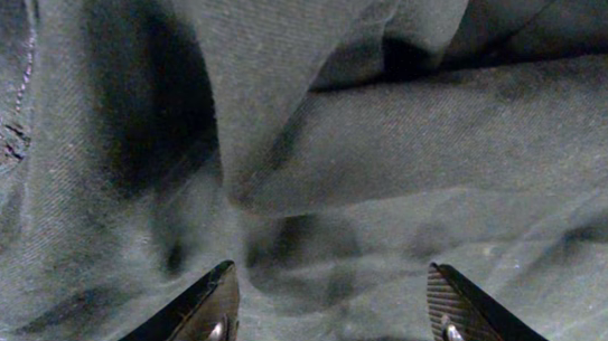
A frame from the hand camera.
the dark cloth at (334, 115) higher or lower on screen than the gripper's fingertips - higher
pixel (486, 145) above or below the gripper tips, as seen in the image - above
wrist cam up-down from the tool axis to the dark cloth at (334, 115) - up 0.038 m
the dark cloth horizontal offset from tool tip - left 0.002 m
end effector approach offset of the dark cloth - 0.022 m
